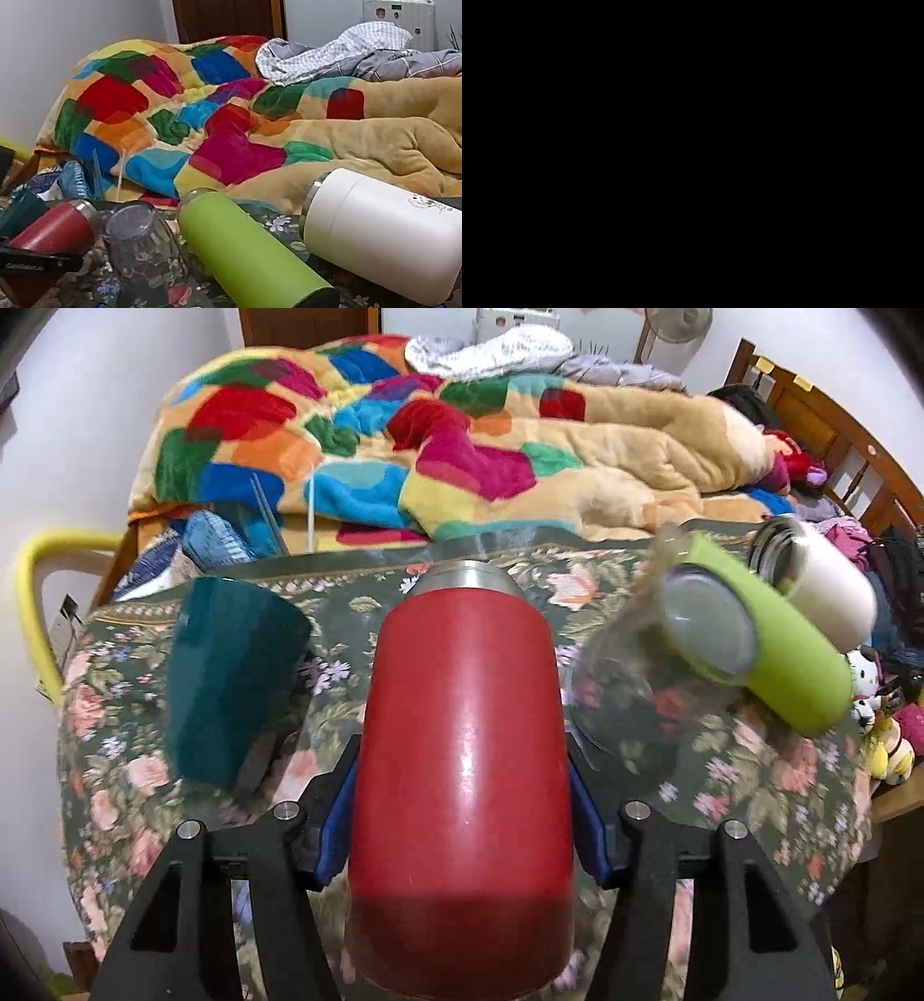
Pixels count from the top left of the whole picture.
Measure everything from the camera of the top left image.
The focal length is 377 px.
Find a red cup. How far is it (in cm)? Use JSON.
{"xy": [55, 228], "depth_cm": 32.6}
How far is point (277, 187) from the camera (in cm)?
58.6
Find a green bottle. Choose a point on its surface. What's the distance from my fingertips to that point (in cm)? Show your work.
Where the fingertips would meet: at (270, 304), depth ≈ 12.9 cm
Green bottle: at (255, 273), depth ≈ 28.6 cm
Ahead = object depth - fingertip depth = 28.6 - 12.9 = 15.7 cm
Right of the fingertips ≈ -1.0 cm
Down from the fingertips ≈ 1.9 cm
Total distance = √(ahead² + right² + down²) = √(15.7² + (-1.0)² + 1.9²) = 15.8 cm
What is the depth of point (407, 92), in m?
0.687
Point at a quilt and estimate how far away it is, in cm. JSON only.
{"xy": [279, 129], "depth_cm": 75.6}
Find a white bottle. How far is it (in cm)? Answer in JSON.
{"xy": [385, 234], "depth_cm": 28.1}
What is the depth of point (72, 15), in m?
1.700
